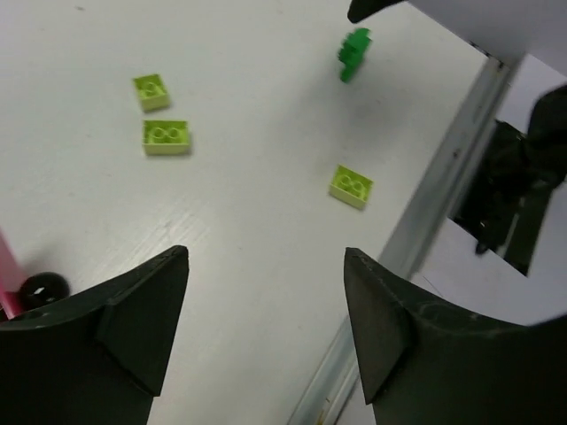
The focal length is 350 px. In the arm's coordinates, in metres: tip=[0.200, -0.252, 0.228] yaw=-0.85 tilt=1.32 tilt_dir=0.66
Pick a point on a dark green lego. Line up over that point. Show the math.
Dark green lego: at (357, 42)
Going straight down, the gripper lands at: (224, 321)
Error right in the image ≈ 0.151 m
Error up in the image ≈ 0.367 m
Image right, in the arm's axes = (cos(yaw), sin(yaw)) = (cos(-0.85), sin(-0.85)) = (0.660, -0.751)
Image up, in the arm's axes = (-sin(yaw), cos(yaw)) = (0.751, 0.660)
Move = error right × image right + error up × image up = 0.151 × (0.660, -0.751) + 0.367 × (0.751, 0.660) = (0.375, 0.129) m
Goal = tip + move = (0.200, -0.252) + (0.375, 0.129) = (0.575, -0.123) m
Length of the move = √(0.375² + 0.129²) = 0.397 m
Lined up before the move (within 0.02 m)? 0.397 ≥ 0.02, so no
